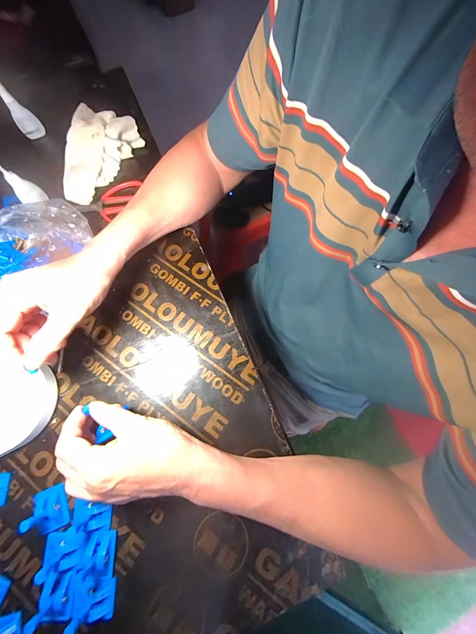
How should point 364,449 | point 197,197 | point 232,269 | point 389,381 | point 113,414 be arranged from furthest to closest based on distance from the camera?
1. point 364,449
2. point 232,269
3. point 197,197
4. point 389,381
5. point 113,414

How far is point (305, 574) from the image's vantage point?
0.296m

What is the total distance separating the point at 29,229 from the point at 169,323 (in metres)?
0.263

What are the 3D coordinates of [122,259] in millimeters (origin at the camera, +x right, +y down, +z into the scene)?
(-148, -75, 311)

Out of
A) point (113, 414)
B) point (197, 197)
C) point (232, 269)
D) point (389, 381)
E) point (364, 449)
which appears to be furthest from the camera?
point (364, 449)

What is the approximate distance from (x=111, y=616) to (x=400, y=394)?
1.345ft

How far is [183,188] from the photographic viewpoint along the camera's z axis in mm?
349

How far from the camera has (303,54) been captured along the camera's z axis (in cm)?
18.9

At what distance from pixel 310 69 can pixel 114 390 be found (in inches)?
15.99

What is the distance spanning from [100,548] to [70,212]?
437mm

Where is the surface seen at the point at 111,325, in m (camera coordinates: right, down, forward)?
(-0.186, 0.012, 0.362)

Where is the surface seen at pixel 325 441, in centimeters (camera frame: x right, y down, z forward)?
(36.7, 52.4, 107.3)

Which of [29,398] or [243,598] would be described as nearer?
[243,598]

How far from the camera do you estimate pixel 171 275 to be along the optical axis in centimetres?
38.2

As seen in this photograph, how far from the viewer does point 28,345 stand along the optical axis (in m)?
0.258

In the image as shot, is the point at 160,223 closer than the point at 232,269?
Yes

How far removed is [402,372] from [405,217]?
0.600 ft

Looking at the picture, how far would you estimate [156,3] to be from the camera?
1.507 metres

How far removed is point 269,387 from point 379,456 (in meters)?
0.745

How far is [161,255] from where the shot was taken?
0.391 metres

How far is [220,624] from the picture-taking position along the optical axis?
28.3 cm

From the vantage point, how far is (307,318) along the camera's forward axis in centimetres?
39.3

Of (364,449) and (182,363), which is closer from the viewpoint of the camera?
(182,363)
